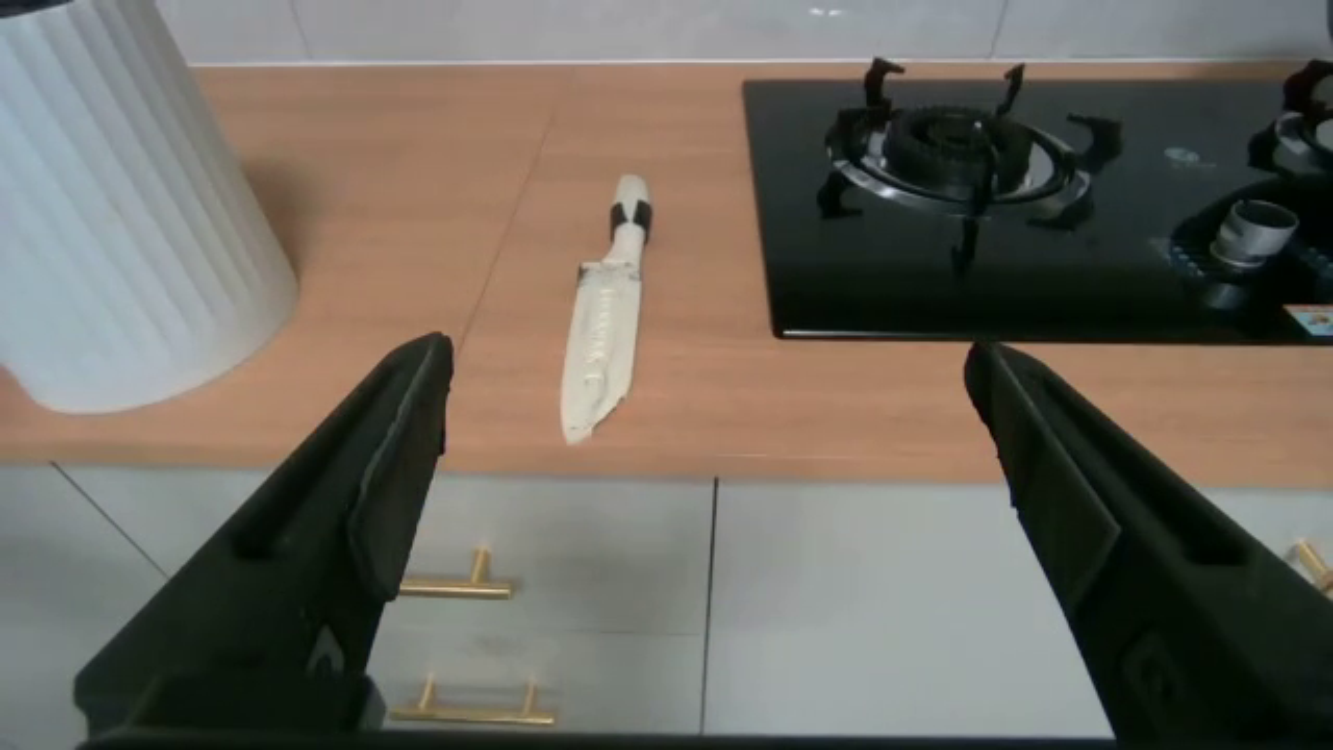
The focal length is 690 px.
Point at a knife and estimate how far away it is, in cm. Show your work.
Location: (605, 326)
Edge pixels: (575, 306), (637, 313)
Span in the image = sqrt((637 - 575)^2 + (313 - 306)^2) = 62 px
Actual span ≈ 3.8 cm
Distance from the camera = focal length * actual span / span in the image = 690 * 3.8 / 62 = 42.3 cm
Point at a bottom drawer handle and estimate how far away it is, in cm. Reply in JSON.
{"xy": [428, 711], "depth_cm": 62.8}
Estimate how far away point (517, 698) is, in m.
0.638
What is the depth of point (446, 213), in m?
0.516
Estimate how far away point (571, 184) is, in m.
0.545
